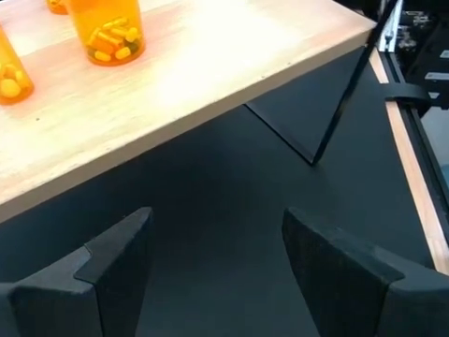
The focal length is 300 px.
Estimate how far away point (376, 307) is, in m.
0.06
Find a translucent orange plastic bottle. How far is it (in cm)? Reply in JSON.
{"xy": [107, 19], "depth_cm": 16.8}
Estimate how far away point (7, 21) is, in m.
0.23
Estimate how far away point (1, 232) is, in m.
0.29
